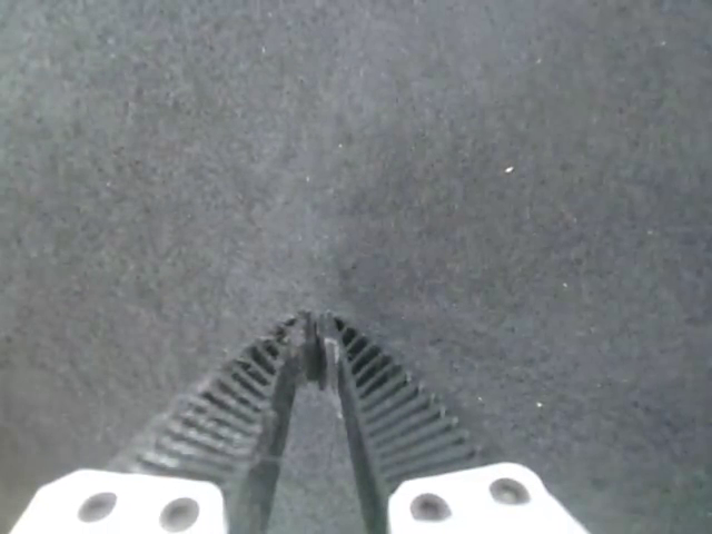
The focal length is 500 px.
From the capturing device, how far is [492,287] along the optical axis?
129mm

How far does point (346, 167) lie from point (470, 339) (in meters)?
0.055

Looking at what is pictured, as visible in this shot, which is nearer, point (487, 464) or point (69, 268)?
point (487, 464)

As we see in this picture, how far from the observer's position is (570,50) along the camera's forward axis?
0.386 ft

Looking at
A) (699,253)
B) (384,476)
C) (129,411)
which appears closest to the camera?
(384,476)

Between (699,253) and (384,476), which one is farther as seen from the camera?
(699,253)

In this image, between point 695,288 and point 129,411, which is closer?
point 695,288

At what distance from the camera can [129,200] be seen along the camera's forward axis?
0.136m

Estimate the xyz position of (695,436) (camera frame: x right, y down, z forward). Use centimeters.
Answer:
(8.9, 4.6, 13.0)

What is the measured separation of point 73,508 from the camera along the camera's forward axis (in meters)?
0.070

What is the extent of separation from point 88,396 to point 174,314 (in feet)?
0.125

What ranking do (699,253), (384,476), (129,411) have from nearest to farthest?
(384,476) < (699,253) < (129,411)

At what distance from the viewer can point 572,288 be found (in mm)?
127

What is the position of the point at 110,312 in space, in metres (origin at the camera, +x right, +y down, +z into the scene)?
(-0.067, 0.015, 0.142)

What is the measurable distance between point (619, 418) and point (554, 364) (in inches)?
0.87

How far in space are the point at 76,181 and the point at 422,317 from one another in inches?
3.91

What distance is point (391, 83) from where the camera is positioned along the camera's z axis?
0.405 feet

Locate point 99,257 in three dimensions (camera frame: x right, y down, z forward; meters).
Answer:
(-0.069, 0.000, 0.140)

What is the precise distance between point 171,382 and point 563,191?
116 mm

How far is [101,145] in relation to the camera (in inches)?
5.27

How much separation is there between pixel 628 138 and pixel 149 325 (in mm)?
132

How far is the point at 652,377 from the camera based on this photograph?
12.9 cm

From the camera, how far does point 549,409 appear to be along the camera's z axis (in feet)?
0.436
